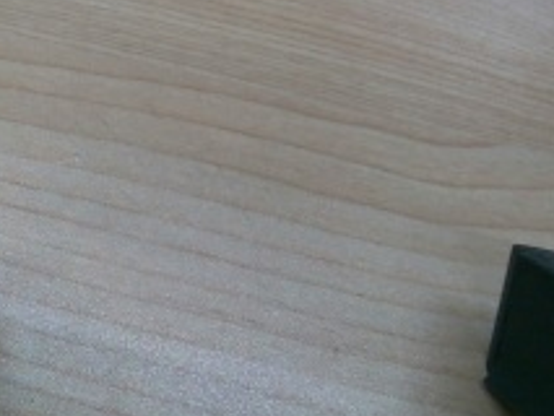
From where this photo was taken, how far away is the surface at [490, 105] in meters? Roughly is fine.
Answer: About 0.13 metres
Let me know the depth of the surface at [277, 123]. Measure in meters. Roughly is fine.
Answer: About 0.12 metres
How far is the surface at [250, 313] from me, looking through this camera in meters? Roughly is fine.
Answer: About 0.10 metres
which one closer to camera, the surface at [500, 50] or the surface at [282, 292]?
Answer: The surface at [282, 292]
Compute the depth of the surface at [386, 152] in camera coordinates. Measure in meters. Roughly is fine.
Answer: About 0.12 metres
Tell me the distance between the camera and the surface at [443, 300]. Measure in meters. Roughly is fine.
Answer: About 0.11 metres
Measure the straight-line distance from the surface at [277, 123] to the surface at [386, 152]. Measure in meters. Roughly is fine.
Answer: About 0.02 metres
